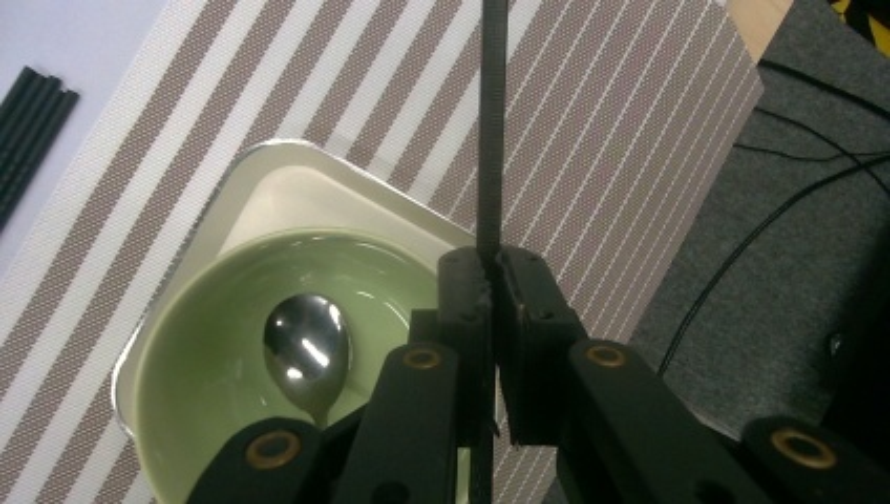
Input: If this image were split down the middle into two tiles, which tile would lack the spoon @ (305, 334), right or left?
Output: Right.
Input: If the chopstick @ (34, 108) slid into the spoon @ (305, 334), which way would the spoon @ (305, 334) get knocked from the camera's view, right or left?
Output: Right.
